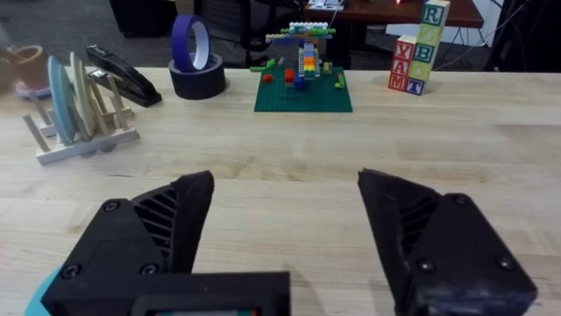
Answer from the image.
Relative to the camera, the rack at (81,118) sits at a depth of 43.0 centimeters.
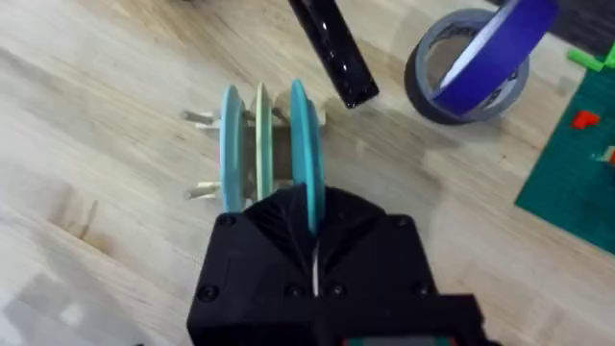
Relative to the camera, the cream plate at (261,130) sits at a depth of 23.3 centimeters.
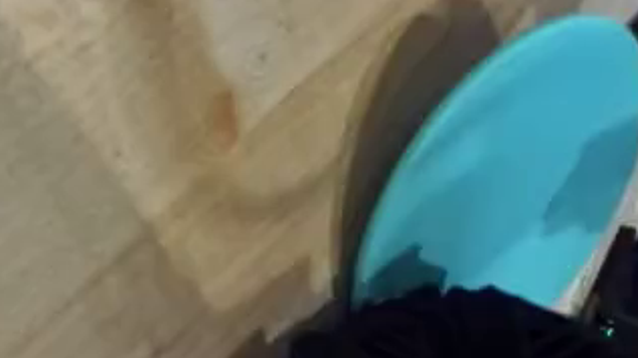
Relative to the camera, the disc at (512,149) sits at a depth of 19.2 centimeters.
